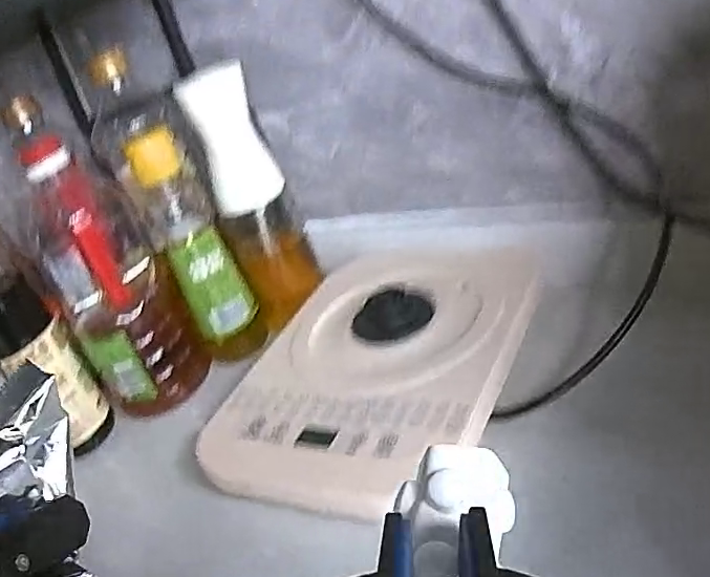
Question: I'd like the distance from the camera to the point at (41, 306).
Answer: 43.6 cm

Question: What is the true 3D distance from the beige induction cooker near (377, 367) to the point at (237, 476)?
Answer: 10.6 cm

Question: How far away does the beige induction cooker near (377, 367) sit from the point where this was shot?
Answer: 38.7 cm

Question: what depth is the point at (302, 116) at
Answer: 48.8 cm

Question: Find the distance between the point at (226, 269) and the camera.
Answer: 47.6 cm

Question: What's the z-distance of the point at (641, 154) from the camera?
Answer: 38.2 cm

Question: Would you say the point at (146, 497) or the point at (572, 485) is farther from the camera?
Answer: the point at (146, 497)

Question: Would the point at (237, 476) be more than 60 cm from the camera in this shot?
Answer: nope

